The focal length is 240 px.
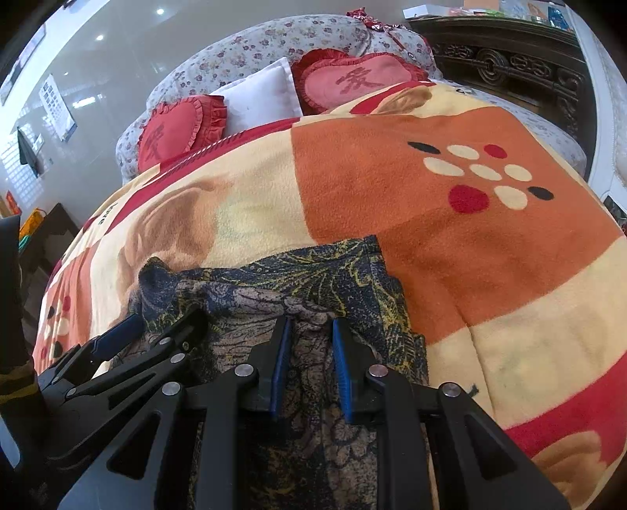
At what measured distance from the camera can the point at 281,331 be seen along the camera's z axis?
0.10 metres

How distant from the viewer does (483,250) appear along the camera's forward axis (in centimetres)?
12.7

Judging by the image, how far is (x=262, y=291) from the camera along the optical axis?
0.13m

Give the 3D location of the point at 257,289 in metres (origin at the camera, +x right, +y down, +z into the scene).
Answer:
(-0.031, 0.014, 0.128)

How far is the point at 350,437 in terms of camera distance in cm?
8.2

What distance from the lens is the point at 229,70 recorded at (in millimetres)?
580

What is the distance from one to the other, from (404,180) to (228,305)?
0.14 metres

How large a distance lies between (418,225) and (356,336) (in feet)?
0.27

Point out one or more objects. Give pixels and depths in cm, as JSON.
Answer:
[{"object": "white pillow", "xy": [258, 98], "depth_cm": 55.1}, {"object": "garment", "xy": [313, 282], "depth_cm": 12.8}]

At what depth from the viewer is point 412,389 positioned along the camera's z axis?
65 mm

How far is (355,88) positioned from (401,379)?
0.70 m

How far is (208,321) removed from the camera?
0.437 feet

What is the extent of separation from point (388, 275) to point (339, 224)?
53 mm

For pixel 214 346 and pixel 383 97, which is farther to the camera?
pixel 383 97

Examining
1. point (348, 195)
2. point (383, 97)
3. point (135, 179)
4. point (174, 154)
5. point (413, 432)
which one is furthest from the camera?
point (174, 154)

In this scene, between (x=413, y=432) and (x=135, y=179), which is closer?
(x=413, y=432)

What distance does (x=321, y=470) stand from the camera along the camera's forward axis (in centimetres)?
7.5

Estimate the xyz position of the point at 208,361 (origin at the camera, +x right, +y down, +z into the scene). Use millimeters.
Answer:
(-59, 54, 117)
